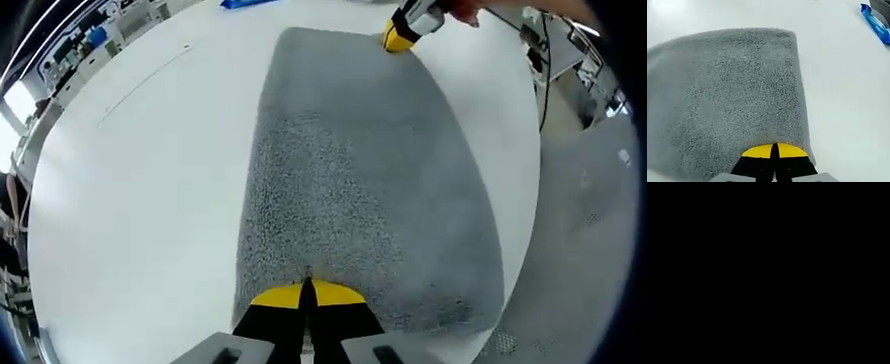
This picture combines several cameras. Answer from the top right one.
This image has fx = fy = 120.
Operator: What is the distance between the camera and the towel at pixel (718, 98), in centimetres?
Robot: 12.6cm
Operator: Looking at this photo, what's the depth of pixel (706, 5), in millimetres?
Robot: 187mm
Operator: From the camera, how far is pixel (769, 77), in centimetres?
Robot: 14.0cm
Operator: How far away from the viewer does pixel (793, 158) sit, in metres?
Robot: 0.082m
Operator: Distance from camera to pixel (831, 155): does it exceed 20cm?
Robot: No
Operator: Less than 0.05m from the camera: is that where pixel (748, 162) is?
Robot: No
